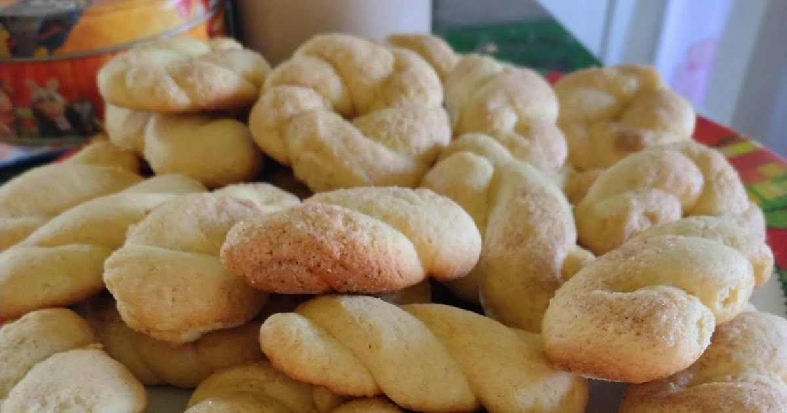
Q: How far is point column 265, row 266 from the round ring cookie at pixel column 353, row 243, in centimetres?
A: Close to 2.4cm.
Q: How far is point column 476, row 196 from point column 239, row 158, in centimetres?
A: Close to 8.7cm.
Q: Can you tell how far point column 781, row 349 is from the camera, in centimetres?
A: Maybe 25.7cm.
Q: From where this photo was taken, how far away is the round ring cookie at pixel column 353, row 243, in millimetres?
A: Around 255mm.
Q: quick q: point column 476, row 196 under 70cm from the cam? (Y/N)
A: Y.
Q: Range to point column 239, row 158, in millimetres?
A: It's roughly 345mm from the lens.
